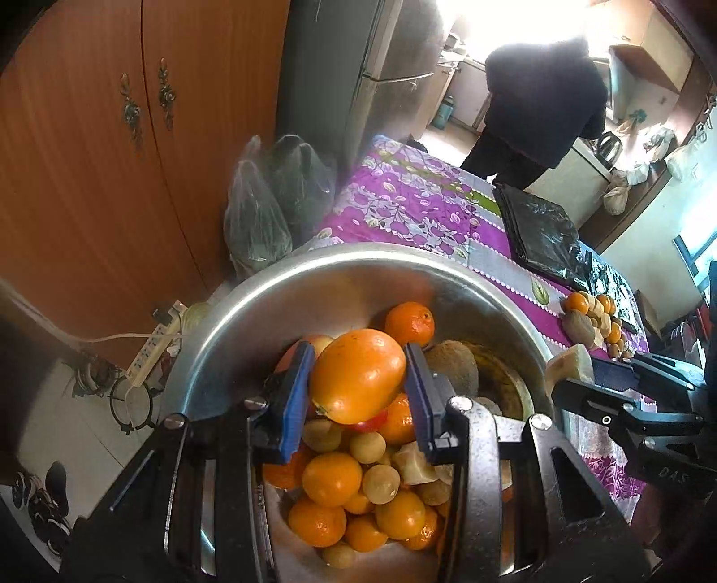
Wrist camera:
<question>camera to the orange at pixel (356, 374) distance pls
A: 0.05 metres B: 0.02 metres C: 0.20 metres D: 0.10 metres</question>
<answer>D</answer>
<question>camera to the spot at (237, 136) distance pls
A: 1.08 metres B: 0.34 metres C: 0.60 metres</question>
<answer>C</answer>
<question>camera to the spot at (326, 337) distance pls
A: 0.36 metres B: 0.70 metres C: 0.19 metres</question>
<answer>C</answer>
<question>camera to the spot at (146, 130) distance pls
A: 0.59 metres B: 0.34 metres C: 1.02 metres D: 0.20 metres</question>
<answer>B</answer>
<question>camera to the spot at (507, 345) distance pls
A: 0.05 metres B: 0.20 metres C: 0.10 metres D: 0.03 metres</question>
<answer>B</answer>
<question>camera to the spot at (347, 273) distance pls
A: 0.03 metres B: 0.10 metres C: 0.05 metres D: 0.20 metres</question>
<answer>D</answer>
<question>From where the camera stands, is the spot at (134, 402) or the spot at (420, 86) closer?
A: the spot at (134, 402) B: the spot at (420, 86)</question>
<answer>A</answer>
